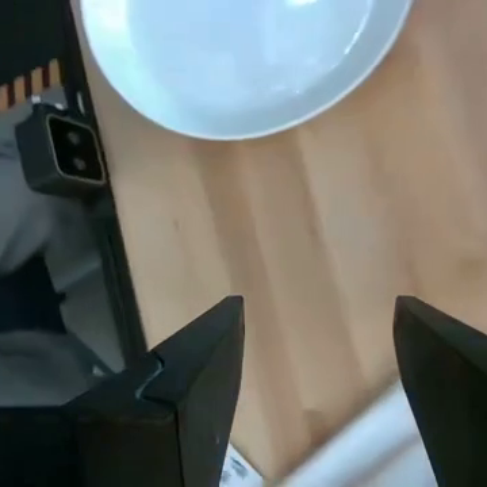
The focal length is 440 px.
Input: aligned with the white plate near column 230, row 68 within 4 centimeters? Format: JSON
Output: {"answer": false}
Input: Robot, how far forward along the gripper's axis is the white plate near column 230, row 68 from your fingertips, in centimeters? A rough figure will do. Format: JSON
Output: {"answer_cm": 23}
